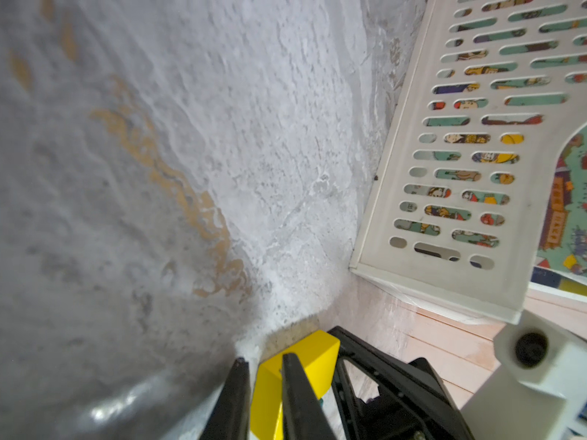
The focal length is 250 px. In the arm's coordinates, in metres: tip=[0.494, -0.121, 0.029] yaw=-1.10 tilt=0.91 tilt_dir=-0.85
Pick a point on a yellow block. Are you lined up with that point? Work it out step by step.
Yellow block: pixel (315, 350)
Where the gripper would land if it went straight down: (245, 350)
Gap right in the image: about 0.042 m
Gap up in the image: about -0.024 m
Image right, in the arm's axes = (cos(yaw), sin(yaw)) = (cos(-1.10), sin(-1.10)) = (0.454, -0.891)
Image up, in the arm's axes = (-sin(yaw), cos(yaw)) = (0.891, 0.454)
Move = gap right * image right + gap up * image up = 0.042 * (0.454, -0.891) + (-0.024) * (0.891, 0.454) = (-0.002, -0.048) m
Target = tip + move = (0.494, -0.121) + (-0.002, -0.048) = (0.492, -0.169) m
Length of the move = sqrt((-0.002)^2 + (-0.048)^2) = 0.048 m
Lined up (within 0.02 m)? 0.048 >= 0.02, so no
